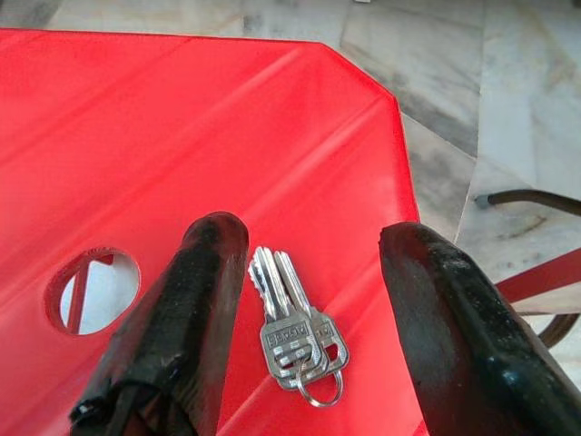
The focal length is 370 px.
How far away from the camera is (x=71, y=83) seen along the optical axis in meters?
0.172

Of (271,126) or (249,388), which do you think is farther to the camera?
(271,126)

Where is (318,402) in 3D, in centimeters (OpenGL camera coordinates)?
(1.2, -6.8, -12.5)

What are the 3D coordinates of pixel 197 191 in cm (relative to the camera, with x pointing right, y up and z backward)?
(-3.6, 0.7, -15.5)

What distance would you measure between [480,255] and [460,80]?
0.385 m

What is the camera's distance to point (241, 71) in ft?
0.600

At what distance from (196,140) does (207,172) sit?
0.017 metres

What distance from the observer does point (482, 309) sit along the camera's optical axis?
6.0cm

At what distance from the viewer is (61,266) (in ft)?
0.450

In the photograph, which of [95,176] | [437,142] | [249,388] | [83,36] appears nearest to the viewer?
[249,388]

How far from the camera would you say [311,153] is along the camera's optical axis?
168 millimetres

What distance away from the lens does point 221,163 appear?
0.162 metres

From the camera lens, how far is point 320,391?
128mm

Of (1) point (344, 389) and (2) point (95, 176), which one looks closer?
(1) point (344, 389)

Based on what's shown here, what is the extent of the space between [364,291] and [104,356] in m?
0.106

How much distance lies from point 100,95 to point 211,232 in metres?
0.125

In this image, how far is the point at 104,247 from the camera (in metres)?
0.142

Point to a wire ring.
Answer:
(339, 385)
